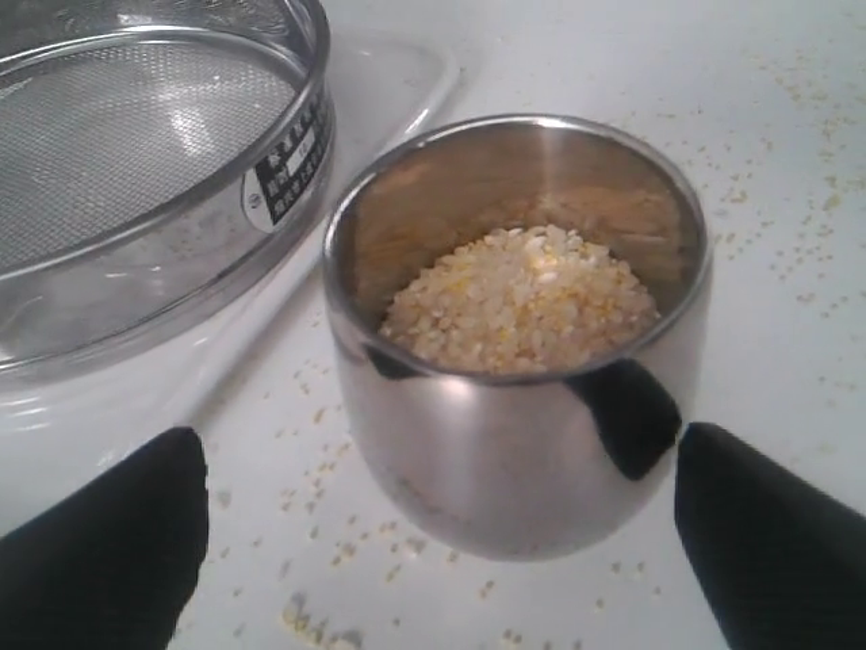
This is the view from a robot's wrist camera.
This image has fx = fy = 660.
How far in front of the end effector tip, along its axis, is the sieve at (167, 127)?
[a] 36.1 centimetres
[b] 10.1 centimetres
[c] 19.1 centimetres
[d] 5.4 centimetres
c
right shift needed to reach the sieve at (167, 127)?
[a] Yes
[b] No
b
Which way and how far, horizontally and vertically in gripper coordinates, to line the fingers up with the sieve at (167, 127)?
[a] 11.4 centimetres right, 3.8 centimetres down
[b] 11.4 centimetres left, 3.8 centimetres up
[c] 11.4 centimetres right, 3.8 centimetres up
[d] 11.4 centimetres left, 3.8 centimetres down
b
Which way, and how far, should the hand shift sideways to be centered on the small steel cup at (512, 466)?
1.2 centimetres right
